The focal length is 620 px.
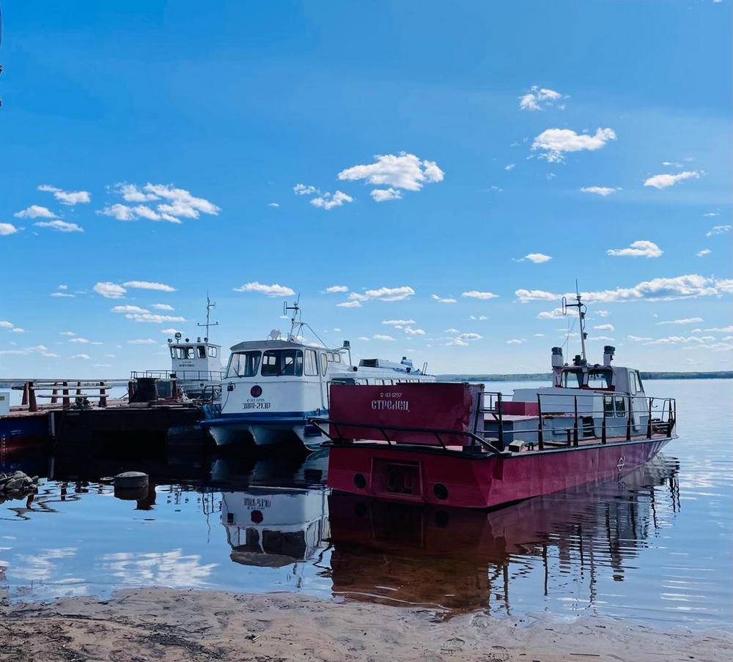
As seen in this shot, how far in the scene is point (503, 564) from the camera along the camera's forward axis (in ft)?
29.6

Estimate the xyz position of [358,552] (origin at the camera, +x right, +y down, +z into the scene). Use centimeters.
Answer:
(-13, 344, 962)

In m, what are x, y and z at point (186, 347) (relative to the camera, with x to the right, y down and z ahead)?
(-10.80, 0.99, 37.19)

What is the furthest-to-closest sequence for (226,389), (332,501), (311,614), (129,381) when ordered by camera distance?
(129,381) > (226,389) > (332,501) > (311,614)

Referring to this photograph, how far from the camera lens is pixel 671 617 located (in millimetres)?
7070

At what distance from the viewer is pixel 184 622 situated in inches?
241

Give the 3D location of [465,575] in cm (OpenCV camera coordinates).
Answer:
(135, 334, 844)

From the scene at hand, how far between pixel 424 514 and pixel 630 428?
901 centimetres

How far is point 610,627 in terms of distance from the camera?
21.4ft

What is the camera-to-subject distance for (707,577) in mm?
8805

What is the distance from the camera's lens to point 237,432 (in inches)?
887

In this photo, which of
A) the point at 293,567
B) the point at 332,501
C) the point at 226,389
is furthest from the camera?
the point at 226,389

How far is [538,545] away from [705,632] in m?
3.61

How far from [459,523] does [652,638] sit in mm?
5373

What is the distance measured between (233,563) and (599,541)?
612cm

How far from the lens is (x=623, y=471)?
682 inches

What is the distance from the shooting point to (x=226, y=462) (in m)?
21.8

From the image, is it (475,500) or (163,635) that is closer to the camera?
(163,635)

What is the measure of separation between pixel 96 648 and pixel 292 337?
18.5m

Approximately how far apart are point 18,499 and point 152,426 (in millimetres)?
10089

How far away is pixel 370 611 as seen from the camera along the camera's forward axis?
6.71 meters

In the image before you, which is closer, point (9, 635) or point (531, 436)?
point (9, 635)

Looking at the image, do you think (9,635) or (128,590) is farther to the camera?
(128,590)
